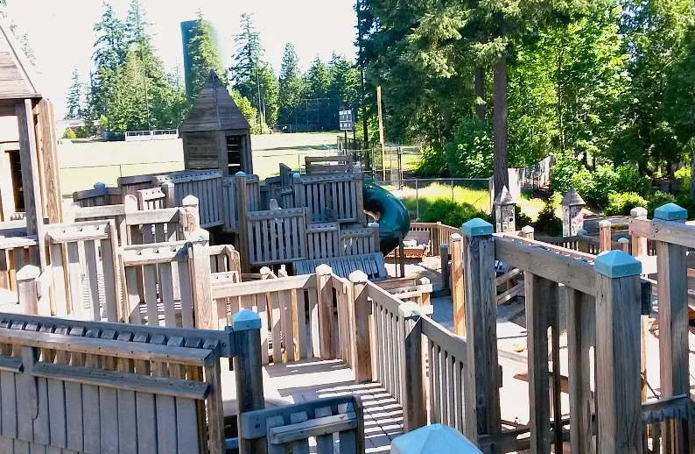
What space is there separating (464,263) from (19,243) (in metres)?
4.94

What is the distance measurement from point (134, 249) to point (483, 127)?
28.5 meters

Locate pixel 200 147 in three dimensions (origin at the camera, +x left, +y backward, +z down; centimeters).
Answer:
(412, -2074, -223)

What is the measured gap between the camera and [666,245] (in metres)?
5.71

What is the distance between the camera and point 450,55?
26.8 meters

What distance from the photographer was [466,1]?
84.7 feet

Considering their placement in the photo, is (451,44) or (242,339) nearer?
(242,339)

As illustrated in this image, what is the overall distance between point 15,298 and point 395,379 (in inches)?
131

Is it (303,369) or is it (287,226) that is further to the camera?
(287,226)

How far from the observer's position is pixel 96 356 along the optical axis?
4.77m

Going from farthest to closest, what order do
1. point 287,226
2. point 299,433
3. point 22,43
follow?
point 22,43
point 287,226
point 299,433

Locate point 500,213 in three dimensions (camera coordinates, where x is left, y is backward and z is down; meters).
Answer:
(-2.88, -13.93, -0.26)

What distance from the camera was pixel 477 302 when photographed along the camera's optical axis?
15.5 ft

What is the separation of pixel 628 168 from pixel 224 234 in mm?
19433

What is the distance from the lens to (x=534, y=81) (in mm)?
35913

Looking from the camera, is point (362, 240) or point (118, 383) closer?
point (118, 383)

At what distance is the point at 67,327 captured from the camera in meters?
4.88

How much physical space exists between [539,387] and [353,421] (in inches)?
47.7

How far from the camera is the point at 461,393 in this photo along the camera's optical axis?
515 centimetres

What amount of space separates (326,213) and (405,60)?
11573 mm

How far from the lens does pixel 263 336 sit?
7.55m

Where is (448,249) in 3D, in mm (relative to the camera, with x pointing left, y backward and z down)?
(-2487, -18189, 548)

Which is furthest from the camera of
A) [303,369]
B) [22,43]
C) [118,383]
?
[22,43]
